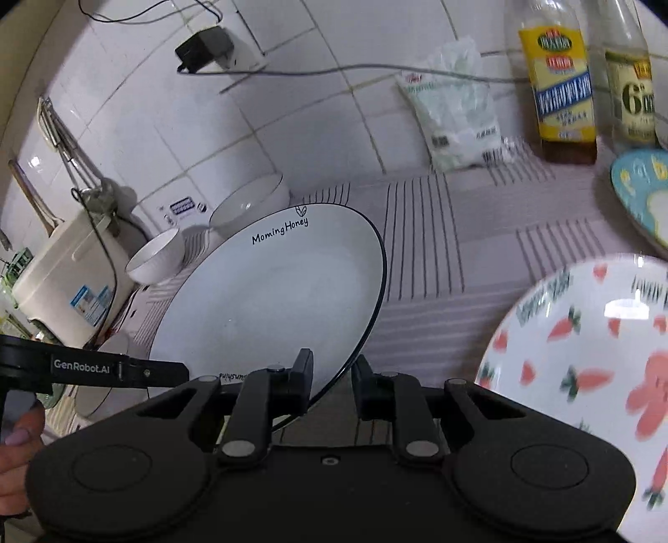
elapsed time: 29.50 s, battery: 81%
1. the rice cooker at (71, 276) further from lens than the white bag at (459, 117)
Answer yes or no.
yes
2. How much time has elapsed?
29.50 s
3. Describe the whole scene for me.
A black gripper is holding a white plate with a dark rim over a counter covered with a grey patterned cloth. Around it are white bowls, decorated plates, a white plastic bag and two bottles, with a white appliance on the left. The wall behind is covered in white tiles, with a black cable running across it.
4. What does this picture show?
A black gripper holds a white plate above a kitchen counter with bowls, bottles and other dishes on it.
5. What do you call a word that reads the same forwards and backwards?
It is called a palindrome.
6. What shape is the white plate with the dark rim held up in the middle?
Oval
